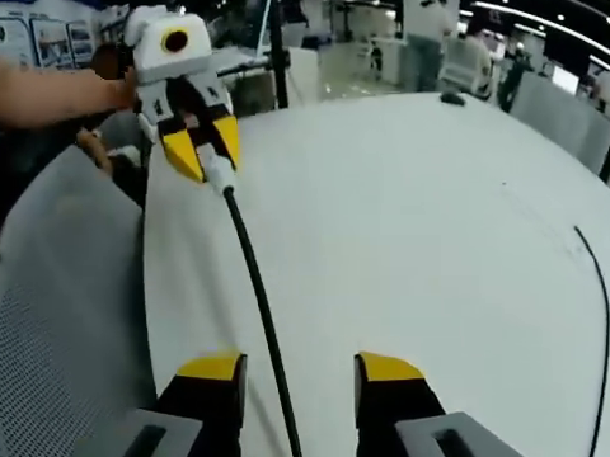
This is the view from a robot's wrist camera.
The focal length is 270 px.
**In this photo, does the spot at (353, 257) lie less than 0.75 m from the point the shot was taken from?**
Yes.

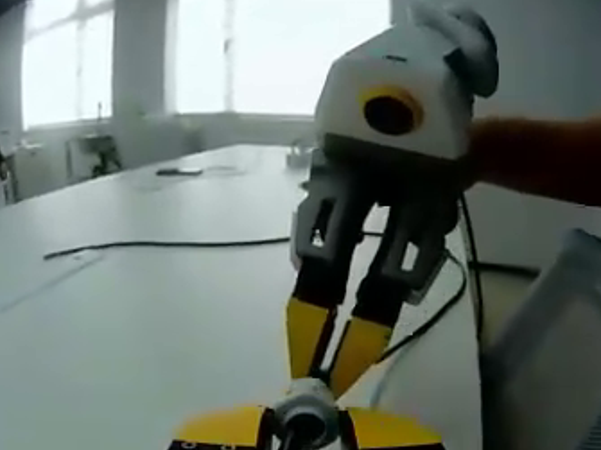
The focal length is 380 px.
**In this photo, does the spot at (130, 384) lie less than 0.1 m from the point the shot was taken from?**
No.

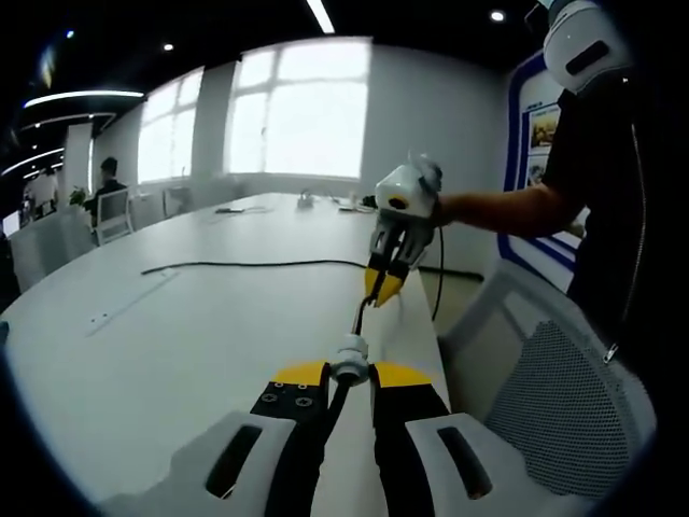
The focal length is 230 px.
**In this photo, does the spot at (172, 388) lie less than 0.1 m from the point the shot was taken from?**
No.

